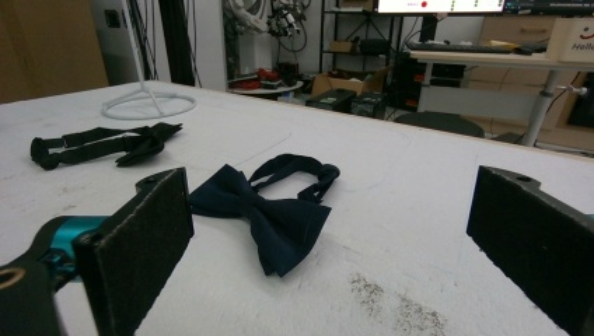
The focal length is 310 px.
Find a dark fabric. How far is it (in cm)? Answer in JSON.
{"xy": [143, 144], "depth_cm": 30.2}
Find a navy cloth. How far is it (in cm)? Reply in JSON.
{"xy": [287, 220], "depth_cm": 18.3}
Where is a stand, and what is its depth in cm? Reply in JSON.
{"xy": [135, 95], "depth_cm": 53.4}
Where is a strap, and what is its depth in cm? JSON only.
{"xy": [289, 164], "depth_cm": 27.9}
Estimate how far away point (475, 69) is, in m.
2.226
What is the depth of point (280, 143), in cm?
35.3
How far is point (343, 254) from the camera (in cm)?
19.0
